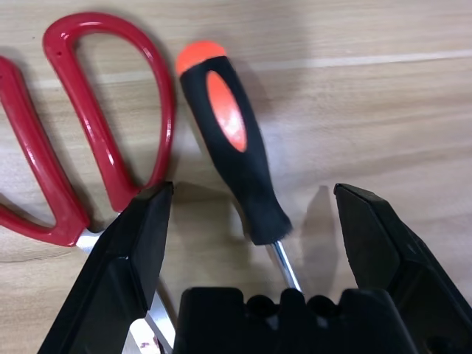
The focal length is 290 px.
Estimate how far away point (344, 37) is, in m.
0.138
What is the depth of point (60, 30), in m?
0.119
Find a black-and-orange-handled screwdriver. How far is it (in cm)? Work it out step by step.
Pixel: (214, 91)
Opposite edges: (222, 176), (266, 158)
Apparent size = sqrt((266 - 222)^2 + (176 - 158)^2) = 48 px
Real size: about 2.0 cm
Depth = focal length * real size / apparent size = 290 * 2.0 / 48 = 12.1 cm
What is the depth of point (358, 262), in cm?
10.3
